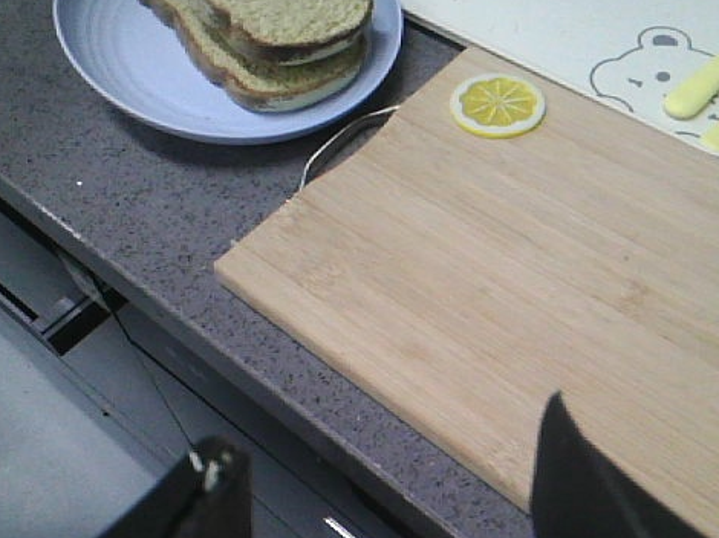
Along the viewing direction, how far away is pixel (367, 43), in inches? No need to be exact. 20 inches.
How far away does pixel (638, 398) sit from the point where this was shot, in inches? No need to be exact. 14 inches.
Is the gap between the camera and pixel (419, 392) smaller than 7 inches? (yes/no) No.
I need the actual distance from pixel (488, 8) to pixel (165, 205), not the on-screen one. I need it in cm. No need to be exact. 28 centimeters.
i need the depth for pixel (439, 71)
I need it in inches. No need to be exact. 20 inches.
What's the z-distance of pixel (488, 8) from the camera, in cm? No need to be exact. 55 centimeters.
